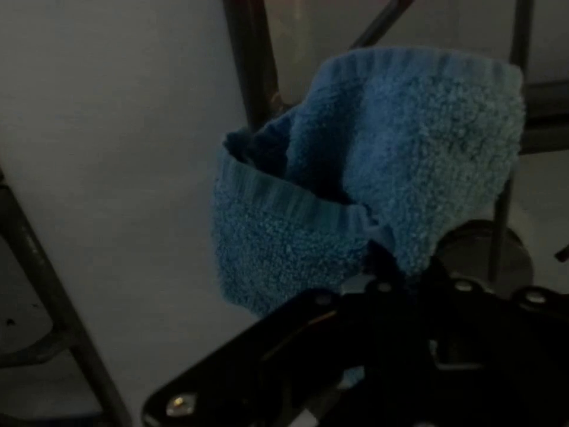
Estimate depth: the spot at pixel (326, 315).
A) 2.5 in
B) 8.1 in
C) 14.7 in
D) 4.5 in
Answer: D)
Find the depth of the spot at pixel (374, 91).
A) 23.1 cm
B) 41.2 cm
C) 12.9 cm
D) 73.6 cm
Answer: C)
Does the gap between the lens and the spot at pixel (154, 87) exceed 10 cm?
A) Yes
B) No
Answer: A)
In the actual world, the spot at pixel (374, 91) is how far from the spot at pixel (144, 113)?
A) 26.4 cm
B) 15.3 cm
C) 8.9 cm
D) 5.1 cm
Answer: B)
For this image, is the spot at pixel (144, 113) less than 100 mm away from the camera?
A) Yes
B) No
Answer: B)
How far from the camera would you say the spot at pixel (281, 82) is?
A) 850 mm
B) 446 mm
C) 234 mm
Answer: C)
